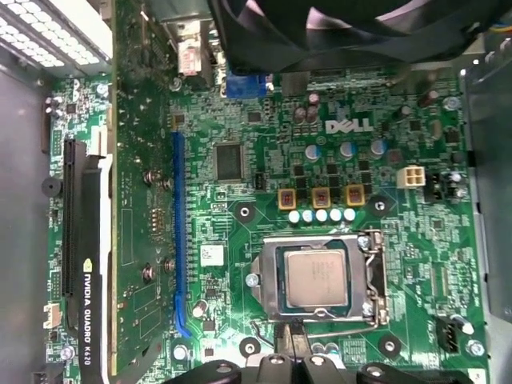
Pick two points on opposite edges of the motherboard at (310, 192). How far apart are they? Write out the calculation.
Physical span ≈ 24.0 cm
Edges: (46, 192), (472, 192)
Span in pixels = 472 - 46 = 426 px
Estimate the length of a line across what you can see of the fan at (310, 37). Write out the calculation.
Physical span ≈ 9.2 cm
Edges: (220, 37), (475, 37)
Span in pixels = 475 - 220 = 255 px
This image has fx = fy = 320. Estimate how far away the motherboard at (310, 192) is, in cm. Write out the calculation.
Depth = focal length × physical span / span in pixels = 320 × 24.0 / 426 = 18.0 cm
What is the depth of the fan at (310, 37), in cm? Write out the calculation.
Depth = focal length × physical span / span in pixels = 320 × 9.2 / 255 = 11.5 cm
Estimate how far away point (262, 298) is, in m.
0.17
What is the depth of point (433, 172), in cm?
17.5
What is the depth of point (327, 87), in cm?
18.3
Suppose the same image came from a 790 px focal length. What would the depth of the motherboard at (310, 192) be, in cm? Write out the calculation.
Depth = focal length × physical span / span in pixels = 790 × 24.0 / 426 = 44.5 cm
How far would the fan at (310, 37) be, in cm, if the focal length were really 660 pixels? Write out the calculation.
Depth = focal length × physical span / span in pixels = 660 × 9.2 / 255 = 23.8 cm
